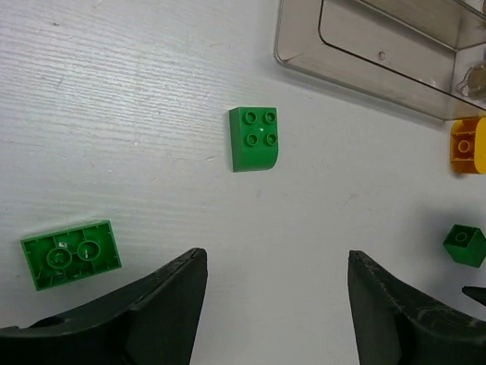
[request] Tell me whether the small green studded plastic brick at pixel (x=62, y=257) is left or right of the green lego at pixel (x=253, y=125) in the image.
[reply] Left.
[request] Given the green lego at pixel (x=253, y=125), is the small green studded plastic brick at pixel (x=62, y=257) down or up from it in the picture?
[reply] Down.
